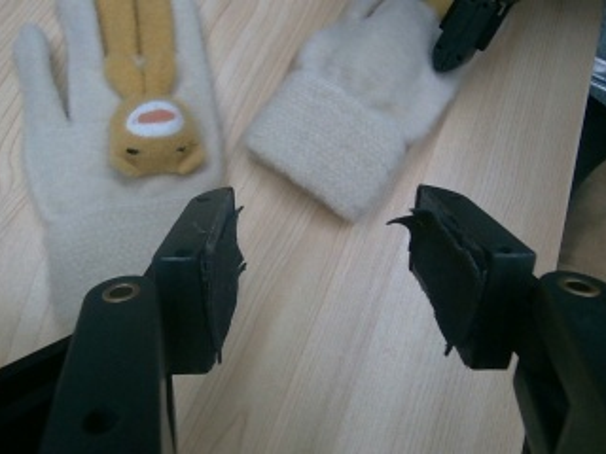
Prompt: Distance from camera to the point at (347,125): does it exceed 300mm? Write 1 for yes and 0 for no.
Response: 0

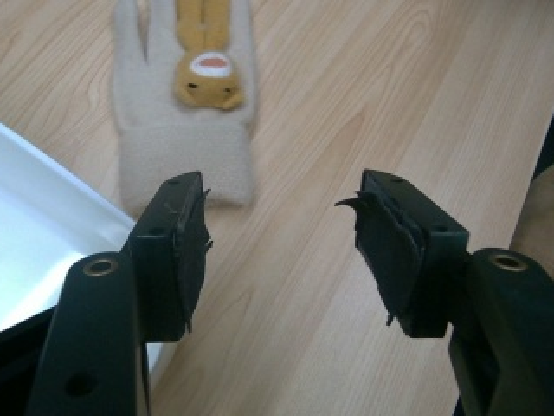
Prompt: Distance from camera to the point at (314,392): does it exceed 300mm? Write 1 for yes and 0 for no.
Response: 0

